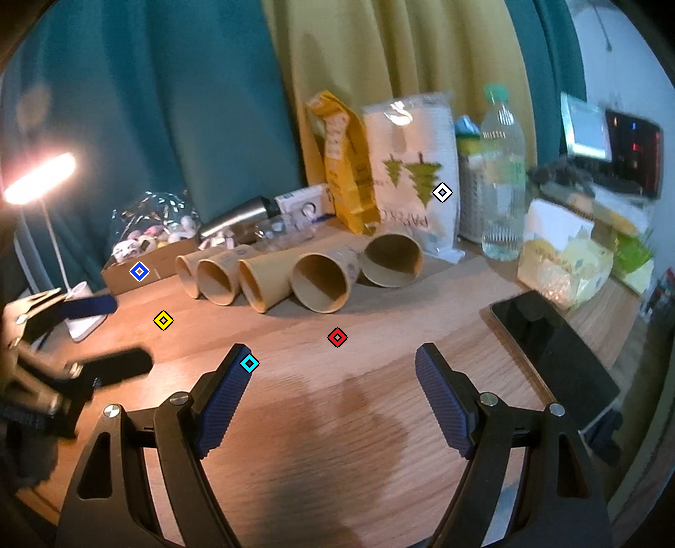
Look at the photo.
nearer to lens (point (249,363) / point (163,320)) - point (249,363)
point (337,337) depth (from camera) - 262 millimeters
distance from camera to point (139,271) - 434 millimeters
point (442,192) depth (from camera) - 307 millimeters
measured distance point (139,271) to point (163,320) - 191 millimeters
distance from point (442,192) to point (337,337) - 227 millimeters
